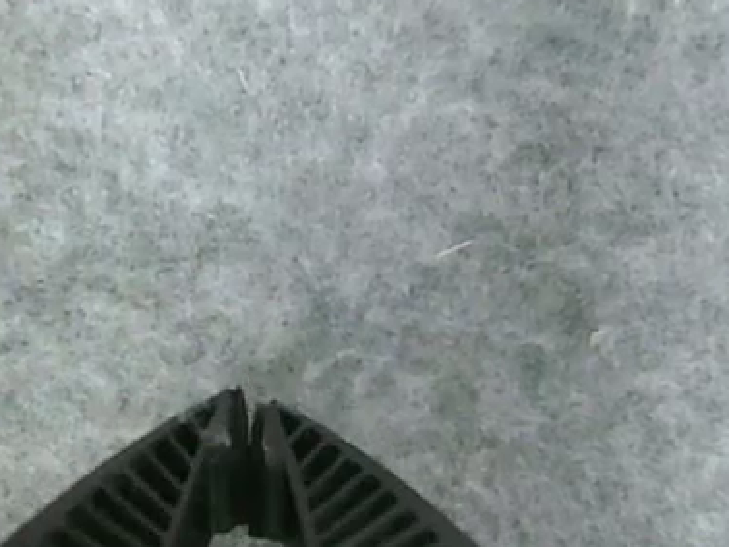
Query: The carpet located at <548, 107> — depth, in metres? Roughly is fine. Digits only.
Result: 0.17
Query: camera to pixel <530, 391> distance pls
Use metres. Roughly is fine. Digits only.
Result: 0.16
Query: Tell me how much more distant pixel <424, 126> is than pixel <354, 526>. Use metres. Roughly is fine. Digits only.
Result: 0.06
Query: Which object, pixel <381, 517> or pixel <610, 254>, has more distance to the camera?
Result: pixel <610, 254>
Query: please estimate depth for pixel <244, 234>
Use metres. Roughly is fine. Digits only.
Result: 0.15
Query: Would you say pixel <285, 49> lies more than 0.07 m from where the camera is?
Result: Yes.
